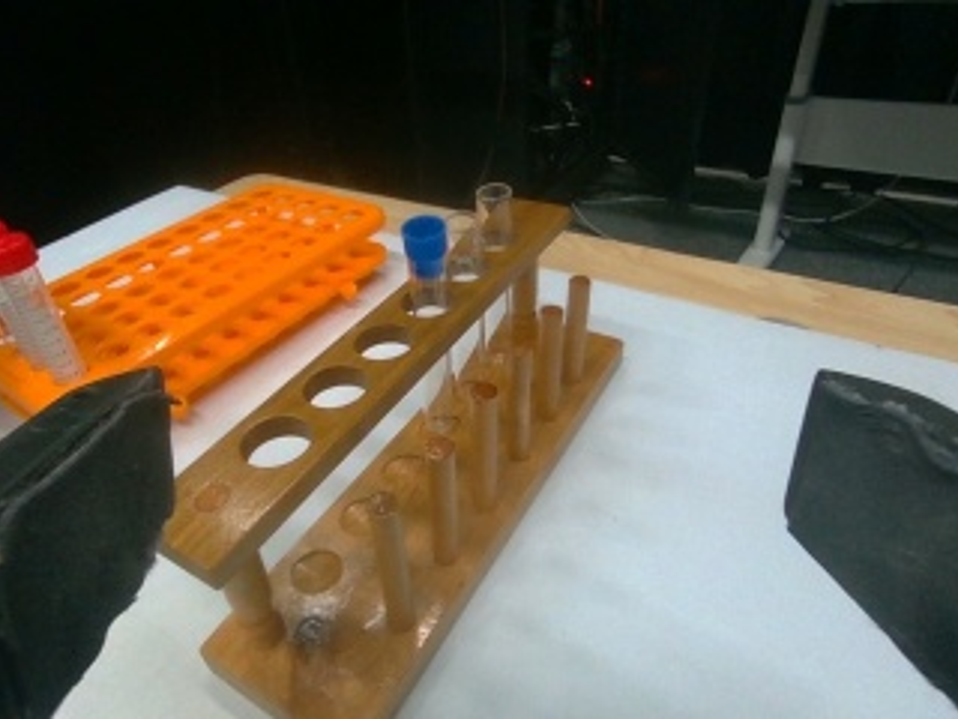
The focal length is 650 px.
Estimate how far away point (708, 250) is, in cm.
172.3
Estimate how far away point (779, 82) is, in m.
1.841
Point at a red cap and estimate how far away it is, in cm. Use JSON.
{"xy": [4, 253], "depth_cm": 26.0}
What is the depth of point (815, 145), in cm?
147.2
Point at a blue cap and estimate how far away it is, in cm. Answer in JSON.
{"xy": [423, 232], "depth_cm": 23.6}
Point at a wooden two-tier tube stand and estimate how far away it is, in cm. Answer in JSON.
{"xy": [330, 636], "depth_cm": 22.3}
